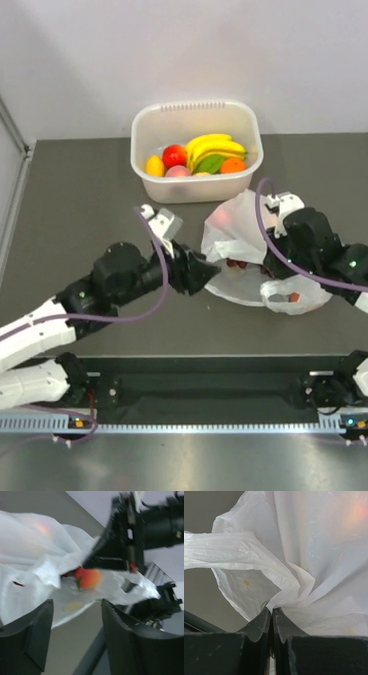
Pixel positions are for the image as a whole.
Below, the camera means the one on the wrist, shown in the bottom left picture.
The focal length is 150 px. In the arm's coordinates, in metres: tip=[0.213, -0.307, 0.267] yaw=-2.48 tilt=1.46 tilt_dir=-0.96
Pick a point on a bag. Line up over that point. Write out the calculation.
Bag: pixel (20, 556)
Where the gripper would land: (33, 646)
Error right in the picture ≈ -0.070 m
Error up in the picture ≈ 0.170 m
Picture right, in the arm's axes = (cos(yaw), sin(yaw)) = (cos(-2.48), sin(-2.48)) = (-0.789, -0.614)
Picture up, in the arm's axes = (-sin(yaw), cos(yaw)) = (0.614, -0.789)
Move = error right × picture right + error up × picture up = -0.070 × (-0.789, -0.614) + 0.170 × (0.614, -0.789) = (0.160, -0.091) m
Goal = tip + move = (0.213, -0.307) + (0.160, -0.091) = (0.373, -0.398) m
Distance to move = √(0.160² + (-0.091)²) = 0.184 m
Lined up to begin with (within 0.02 m)? 0.184 ≥ 0.02, so no
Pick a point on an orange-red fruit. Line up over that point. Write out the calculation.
Orange-red fruit: pixel (88, 577)
Where the gripper would land: (33, 646)
Error right in the picture ≈ 0.117 m
Error up in the picture ≈ 0.183 m
Picture right, in the arm's axes = (cos(yaw), sin(yaw)) = (cos(-2.48), sin(-2.48)) = (-0.789, -0.614)
Picture up, in the arm's axes = (-sin(yaw), cos(yaw)) = (0.614, -0.789)
Move = error right × picture right + error up × picture up = 0.117 × (-0.789, -0.614) + 0.183 × (0.614, -0.789) = (0.020, -0.216) m
Goal = tip + move = (0.213, -0.307) + (0.020, -0.216) = (0.233, -0.523) m
Distance to move = √(0.020² + (-0.216)²) = 0.217 m
Lined up to begin with (within 0.02 m)? 0.217 ≥ 0.02, so no
